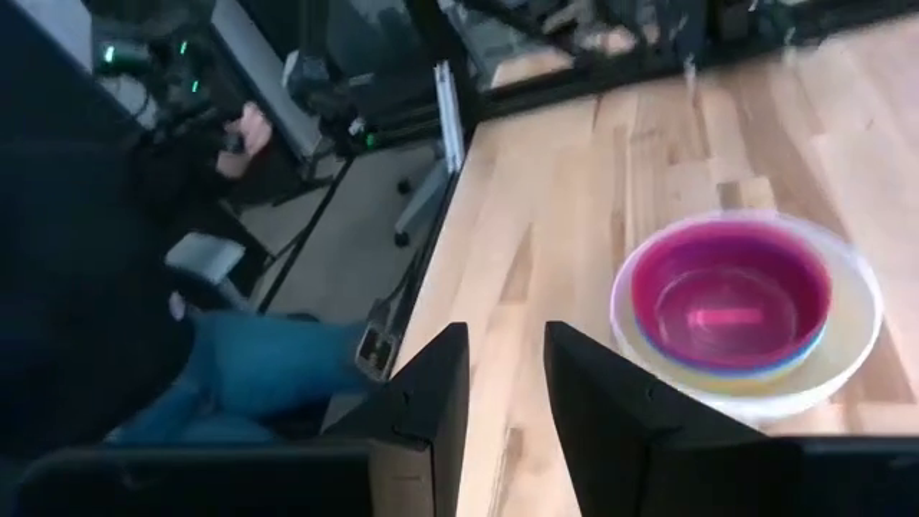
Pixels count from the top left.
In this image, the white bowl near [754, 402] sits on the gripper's right.
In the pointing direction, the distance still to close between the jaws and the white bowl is 13 cm.
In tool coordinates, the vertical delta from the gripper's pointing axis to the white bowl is 12 cm down.
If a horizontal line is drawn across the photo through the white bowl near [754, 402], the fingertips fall above it.
